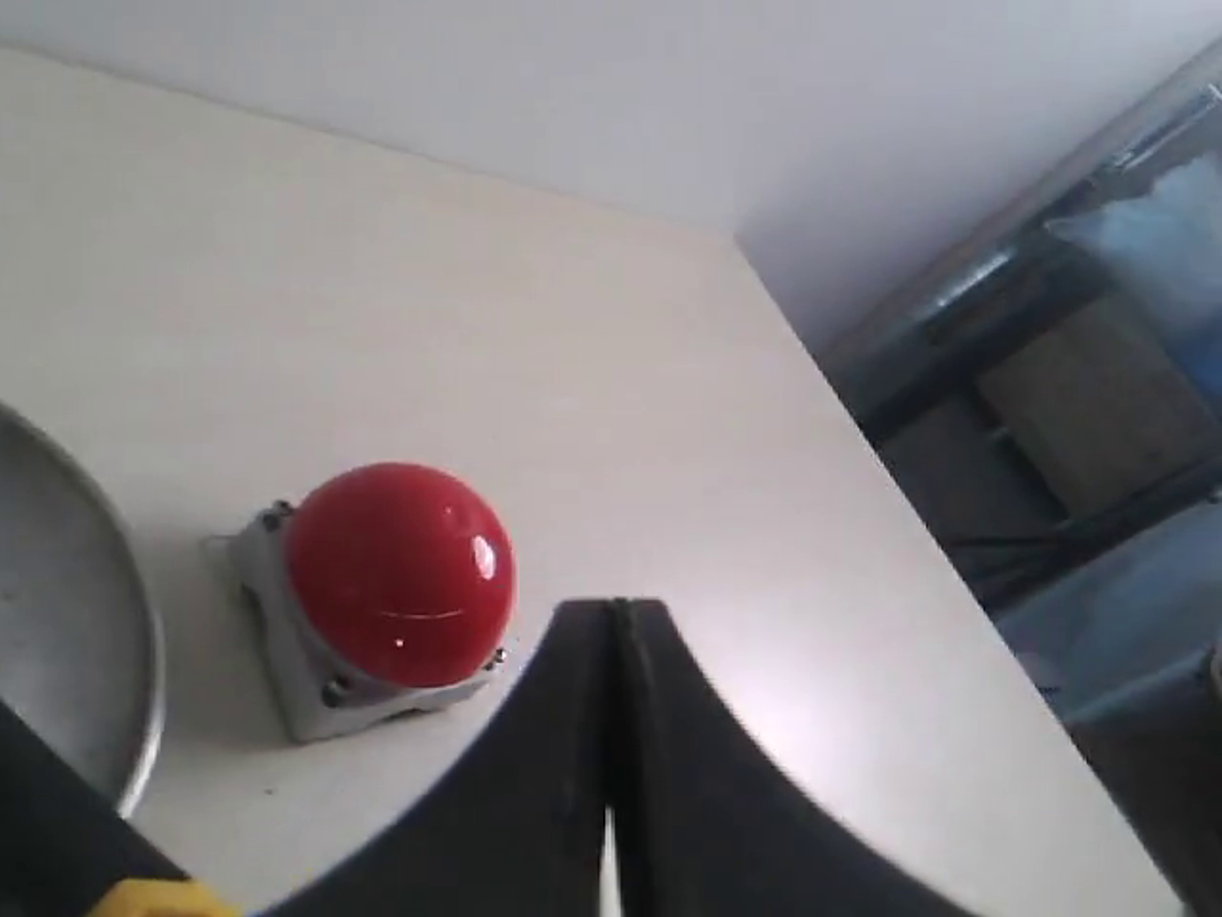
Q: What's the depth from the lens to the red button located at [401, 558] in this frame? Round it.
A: ~33 centimetres
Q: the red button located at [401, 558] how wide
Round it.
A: ~8 centimetres
